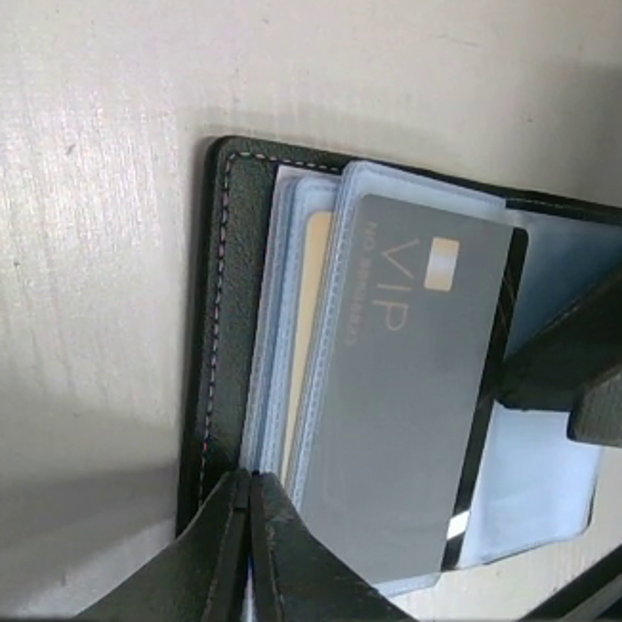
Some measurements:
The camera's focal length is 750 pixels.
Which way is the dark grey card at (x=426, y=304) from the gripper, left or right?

Right

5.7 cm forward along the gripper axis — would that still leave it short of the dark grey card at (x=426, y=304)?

No

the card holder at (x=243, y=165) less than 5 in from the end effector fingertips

Yes

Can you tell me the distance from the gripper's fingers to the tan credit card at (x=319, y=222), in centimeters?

Roughly 5 cm

